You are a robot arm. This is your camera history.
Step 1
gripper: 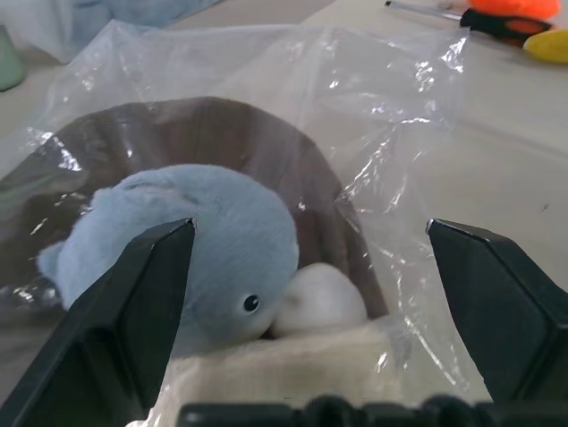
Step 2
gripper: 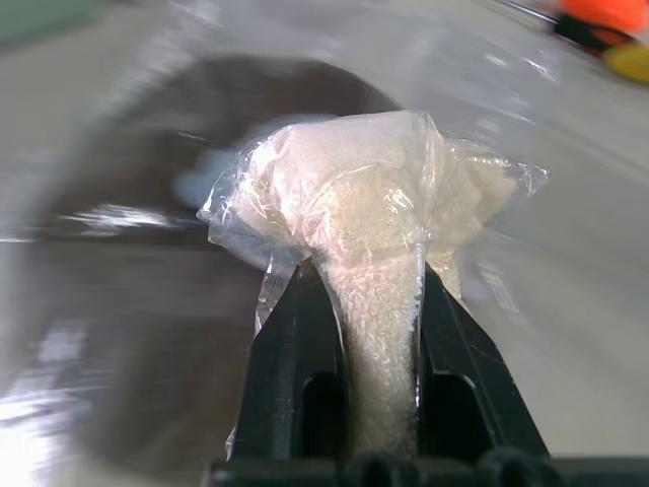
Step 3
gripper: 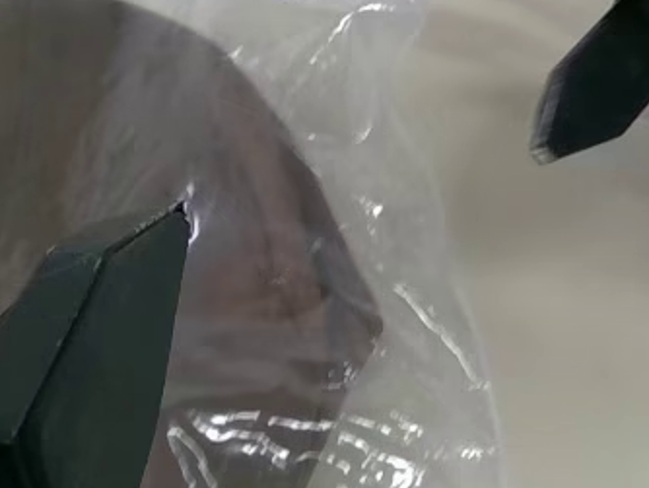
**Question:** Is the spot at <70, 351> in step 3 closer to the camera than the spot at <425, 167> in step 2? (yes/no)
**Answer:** yes

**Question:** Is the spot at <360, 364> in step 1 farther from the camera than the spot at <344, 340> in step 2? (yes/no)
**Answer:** yes

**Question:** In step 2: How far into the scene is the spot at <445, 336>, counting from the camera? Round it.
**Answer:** 6 centimetres

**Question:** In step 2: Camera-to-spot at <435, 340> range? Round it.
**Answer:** 6 centimetres

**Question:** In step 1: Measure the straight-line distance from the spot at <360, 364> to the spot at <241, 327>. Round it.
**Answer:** 4 centimetres

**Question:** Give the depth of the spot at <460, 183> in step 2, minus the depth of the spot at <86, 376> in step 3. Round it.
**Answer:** 3 centimetres

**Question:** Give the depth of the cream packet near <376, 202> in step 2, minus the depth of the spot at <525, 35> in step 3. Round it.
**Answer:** -21 centimetres

